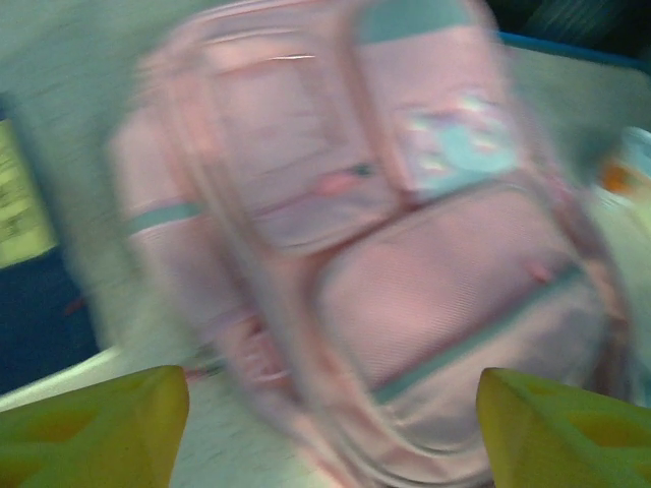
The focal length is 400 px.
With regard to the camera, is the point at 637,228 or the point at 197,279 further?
the point at 637,228

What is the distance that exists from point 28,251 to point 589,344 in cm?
40.0

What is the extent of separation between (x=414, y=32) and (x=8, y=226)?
346mm

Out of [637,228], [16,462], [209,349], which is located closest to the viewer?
[16,462]

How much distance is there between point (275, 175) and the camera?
28.0 cm

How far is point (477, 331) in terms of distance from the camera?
0.893ft

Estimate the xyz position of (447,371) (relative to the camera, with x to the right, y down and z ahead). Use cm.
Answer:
(7.8, 8.2, 25.3)

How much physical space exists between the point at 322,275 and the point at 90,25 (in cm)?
31.3

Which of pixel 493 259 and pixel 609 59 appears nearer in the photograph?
pixel 493 259

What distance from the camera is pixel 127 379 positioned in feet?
0.273

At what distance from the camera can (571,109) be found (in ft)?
1.784

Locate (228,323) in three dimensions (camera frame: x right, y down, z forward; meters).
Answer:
(-0.064, 0.053, 0.261)

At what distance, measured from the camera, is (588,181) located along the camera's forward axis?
0.479 m

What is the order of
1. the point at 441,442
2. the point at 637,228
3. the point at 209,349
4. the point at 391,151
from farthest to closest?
the point at 637,228
the point at 391,151
the point at 209,349
the point at 441,442

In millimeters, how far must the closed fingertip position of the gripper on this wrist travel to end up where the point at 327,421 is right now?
180

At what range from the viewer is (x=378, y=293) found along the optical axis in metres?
0.263

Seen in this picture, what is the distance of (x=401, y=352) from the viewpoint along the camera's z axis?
251 millimetres

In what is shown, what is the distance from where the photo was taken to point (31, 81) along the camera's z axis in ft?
1.027

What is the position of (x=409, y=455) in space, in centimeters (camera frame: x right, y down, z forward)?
(5.3, 13.5, 25.0)

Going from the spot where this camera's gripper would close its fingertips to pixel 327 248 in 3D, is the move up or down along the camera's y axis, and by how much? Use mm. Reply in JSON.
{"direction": "up", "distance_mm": 31}

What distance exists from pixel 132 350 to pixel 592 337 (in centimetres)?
33.5

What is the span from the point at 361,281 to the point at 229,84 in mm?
167

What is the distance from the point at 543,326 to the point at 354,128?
0.679 ft

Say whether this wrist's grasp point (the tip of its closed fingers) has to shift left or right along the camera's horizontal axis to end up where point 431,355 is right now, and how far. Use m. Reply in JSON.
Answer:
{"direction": "right", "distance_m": 0.068}

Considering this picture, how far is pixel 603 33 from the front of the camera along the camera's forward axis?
0.622 meters

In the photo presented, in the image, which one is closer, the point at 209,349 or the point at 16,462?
the point at 16,462

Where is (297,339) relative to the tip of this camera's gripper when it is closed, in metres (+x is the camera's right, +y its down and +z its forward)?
(-0.019, 0.026, 0.158)
